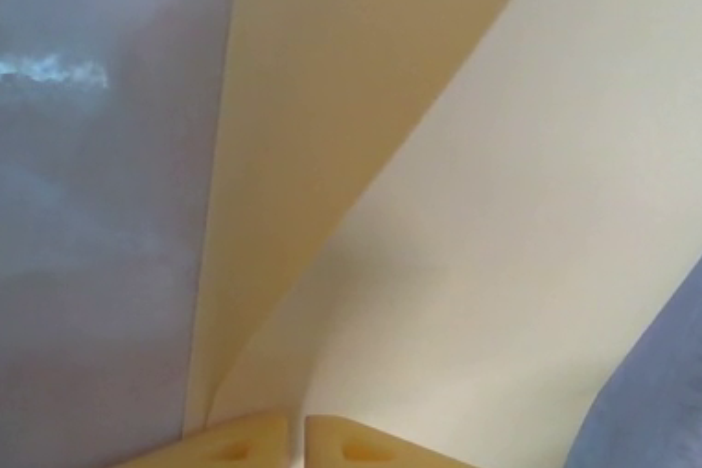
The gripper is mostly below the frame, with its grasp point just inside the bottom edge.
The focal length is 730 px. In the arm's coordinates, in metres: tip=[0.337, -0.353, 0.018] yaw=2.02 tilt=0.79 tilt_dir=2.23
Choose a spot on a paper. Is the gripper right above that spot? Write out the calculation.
Paper: pixel (579, 177)
Where the gripper would land: (283, 439)
Offset right in the picture ~ 0.071 m
Offset up in the picture ~ 0.022 m
Picture right, in the arm's axes = (cos(yaw), sin(yaw)) = (cos(2.02), sin(2.02)) = (-0.434, 0.901)
Picture up, in the arm's axes = (-sin(yaw), cos(yaw)) = (-0.901, -0.434)
Move = offset right * picture right + offset up * picture up = 0.071 * (-0.434, 0.901) + 0.022 * (-0.901, -0.434) = (-0.051, 0.054) m
Target = tip + move = (0.337, -0.353) + (-0.051, 0.054) = (0.286, -0.299) m
Length of the move = sqrt((-0.051)**2 + 0.054**2) = 0.074 m
Lined up (within 0.02 m)? 0.074 >= 0.02, so no
